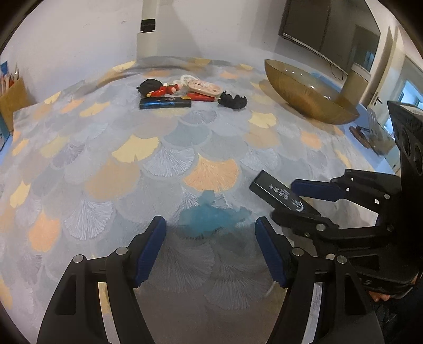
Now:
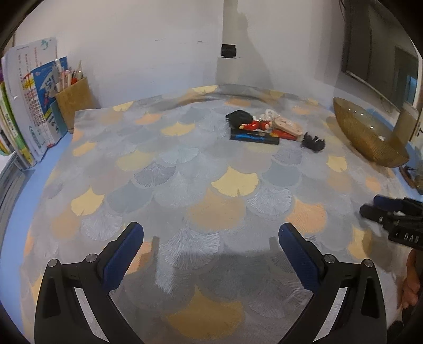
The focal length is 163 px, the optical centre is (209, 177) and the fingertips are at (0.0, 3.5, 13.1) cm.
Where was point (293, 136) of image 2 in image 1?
[210, 97]
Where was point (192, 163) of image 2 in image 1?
[99, 137]
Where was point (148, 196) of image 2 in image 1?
[60, 176]
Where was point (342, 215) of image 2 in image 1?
[262, 170]
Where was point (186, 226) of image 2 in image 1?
[85, 198]
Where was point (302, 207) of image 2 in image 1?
[207, 165]
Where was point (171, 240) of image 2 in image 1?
[73, 213]
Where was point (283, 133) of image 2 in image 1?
[198, 95]
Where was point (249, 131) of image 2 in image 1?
[157, 98]
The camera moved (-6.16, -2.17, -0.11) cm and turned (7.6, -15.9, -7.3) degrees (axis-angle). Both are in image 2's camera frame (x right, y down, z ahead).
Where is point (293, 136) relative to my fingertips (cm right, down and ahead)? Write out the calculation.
Same point in image 1: (210, 97)
Lens distortion: too large to triangulate
Depth: about 25.0 cm
Right of the camera: about 14.5 cm
Down from the camera: about -7.0 cm
From the fingertips = (right, down, depth) - fingertips = (14.5, -7.0, 25.0) - (0.0, 3.5, 13.1) = (14.5, -10.5, 11.9) cm
Between the fingers? no
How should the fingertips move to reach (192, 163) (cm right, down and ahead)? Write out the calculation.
Same point in image 1: (99, 137)
Lens distortion: too large to triangulate
Depth: about 20.8 cm
Right of the camera = (x - centre x) * depth / focal length = (192 - 209) * 20.8 / 163 = -2.2 cm
Down from the camera = (y - centre y) * depth / focal length = (163 - 177) * 20.8 / 163 = -1.8 cm
From the fingertips = (right, down, depth) - fingertips = (-2.2, -1.8, 20.8) - (0.0, 3.5, 13.1) = (-2.2, -5.3, 7.7) cm
Between the fingers? no
